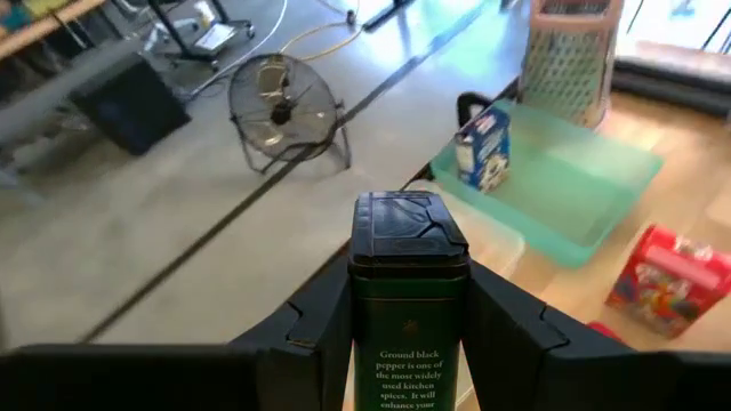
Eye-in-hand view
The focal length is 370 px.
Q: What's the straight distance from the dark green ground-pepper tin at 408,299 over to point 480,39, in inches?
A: about 105.8 in
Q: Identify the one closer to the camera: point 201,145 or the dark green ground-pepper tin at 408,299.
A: the dark green ground-pepper tin at 408,299
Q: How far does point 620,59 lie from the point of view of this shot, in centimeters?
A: about 67.4 cm
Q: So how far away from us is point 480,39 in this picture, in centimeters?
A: about 241.3 cm
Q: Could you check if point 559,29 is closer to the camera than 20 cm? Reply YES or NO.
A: NO
